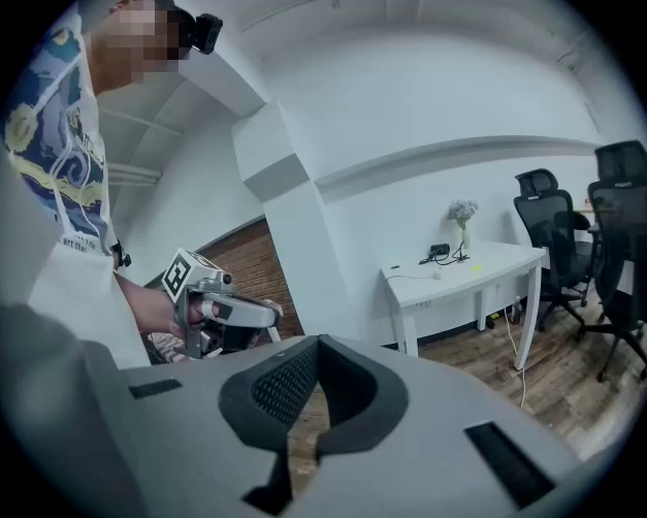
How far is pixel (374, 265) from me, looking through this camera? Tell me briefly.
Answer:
From the lens, pixel (374, 265) is about 114.3 centimetres away.
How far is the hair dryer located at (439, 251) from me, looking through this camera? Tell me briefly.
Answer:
From the lens, the hair dryer located at (439, 251) is about 92.0 centimetres away.
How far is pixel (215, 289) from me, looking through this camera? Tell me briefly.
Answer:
From the lens, pixel (215, 289) is about 21.4 centimetres away.
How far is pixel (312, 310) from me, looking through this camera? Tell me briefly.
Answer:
From the lens, pixel (312, 310) is about 110.6 centimetres away.
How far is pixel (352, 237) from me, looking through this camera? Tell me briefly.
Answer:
From the lens, pixel (352, 237) is about 115.3 centimetres away.
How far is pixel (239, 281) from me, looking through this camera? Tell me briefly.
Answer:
From the lens, pixel (239, 281) is about 148.2 centimetres away.
